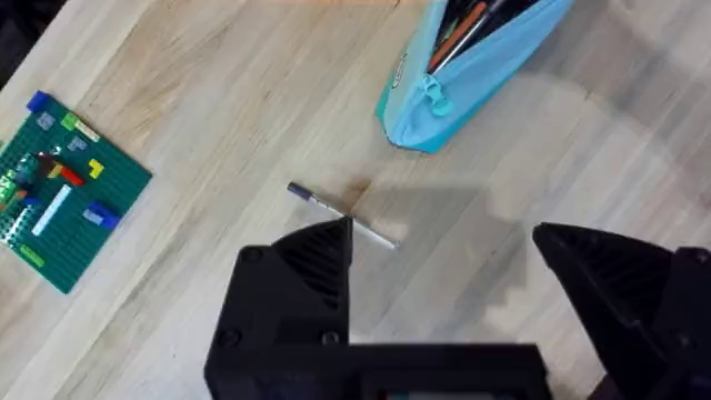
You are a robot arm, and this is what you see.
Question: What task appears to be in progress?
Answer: The gripper appears to be approaching a pen, possibly to pick it up.

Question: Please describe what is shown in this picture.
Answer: A black gripper is positioned above a light wooden surface on which there are a pen, an open light-blue pencil case holding writing implements, and a green baseplate with colorful toy bricks.

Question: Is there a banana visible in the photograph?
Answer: No, there is not.

Question: From where this photo was taken, how far away is point (528, 327) in cm? Just the number.
Answer: 39

Question: Checking: how far is point (167, 50) from my camera right now in cm? Just the number.
Answer: 45

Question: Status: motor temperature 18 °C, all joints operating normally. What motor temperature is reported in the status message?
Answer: The reported motor temperature is 18 °C.

Question: How far from the camera would you say point (218, 199) is in cm? Just the number.
Answer: 43

Question: How far is the bag at (478, 67) from where the picture was taken in cm? Just the number.
Answer: 34

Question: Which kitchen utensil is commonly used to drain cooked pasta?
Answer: A colander.

